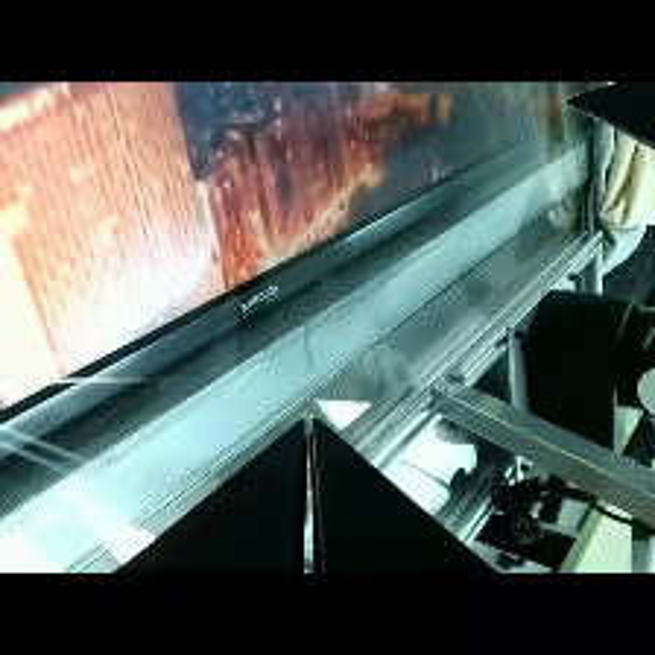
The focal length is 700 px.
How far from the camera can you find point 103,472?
287 millimetres

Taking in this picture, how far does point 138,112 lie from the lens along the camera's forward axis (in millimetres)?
280

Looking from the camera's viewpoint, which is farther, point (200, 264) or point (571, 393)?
point (571, 393)

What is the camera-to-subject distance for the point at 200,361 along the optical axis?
32.9 centimetres

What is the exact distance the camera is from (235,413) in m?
0.345

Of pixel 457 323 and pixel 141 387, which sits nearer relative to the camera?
pixel 141 387

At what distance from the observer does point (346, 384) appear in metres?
0.420

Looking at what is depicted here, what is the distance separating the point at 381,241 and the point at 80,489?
243 millimetres

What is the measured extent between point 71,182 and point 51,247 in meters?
0.025

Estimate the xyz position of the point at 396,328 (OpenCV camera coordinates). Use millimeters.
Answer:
(59, -6, 457)

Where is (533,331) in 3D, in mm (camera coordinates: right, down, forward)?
(195, -6, 599)

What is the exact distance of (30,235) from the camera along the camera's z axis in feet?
0.826

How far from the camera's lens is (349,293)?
414 mm

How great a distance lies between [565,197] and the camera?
2.233 ft

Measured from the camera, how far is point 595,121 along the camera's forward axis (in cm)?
70.0

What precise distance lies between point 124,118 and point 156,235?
0.160 ft

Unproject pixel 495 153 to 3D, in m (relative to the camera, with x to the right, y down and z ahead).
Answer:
(0.147, -0.144, 0.543)

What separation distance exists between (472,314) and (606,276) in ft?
1.137

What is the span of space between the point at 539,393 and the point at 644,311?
10.9 centimetres

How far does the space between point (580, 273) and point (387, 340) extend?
0.356 metres
